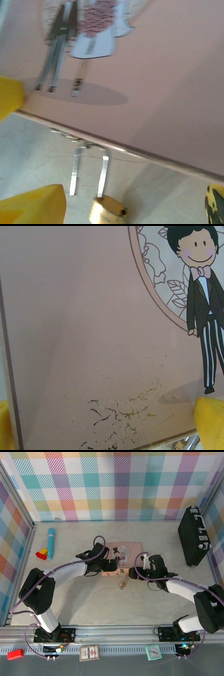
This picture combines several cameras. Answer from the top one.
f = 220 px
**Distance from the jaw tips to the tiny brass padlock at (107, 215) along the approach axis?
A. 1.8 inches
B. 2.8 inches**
A

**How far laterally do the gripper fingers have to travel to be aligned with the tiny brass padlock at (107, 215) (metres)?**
Left: 0.020 metres.

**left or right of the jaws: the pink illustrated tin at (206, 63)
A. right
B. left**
A

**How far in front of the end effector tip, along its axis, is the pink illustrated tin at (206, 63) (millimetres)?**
14 millimetres.

